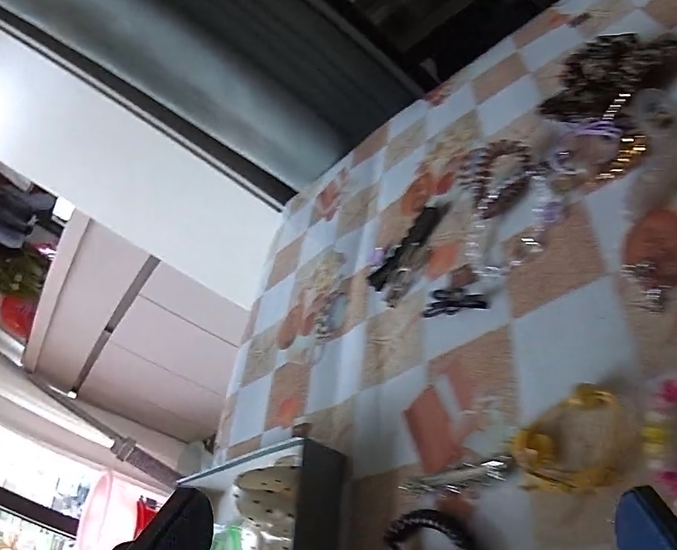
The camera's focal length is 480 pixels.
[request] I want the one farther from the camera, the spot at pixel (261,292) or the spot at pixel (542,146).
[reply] the spot at pixel (261,292)
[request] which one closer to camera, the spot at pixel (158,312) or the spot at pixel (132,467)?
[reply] the spot at pixel (158,312)
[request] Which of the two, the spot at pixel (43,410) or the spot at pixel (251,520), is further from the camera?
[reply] the spot at pixel (43,410)
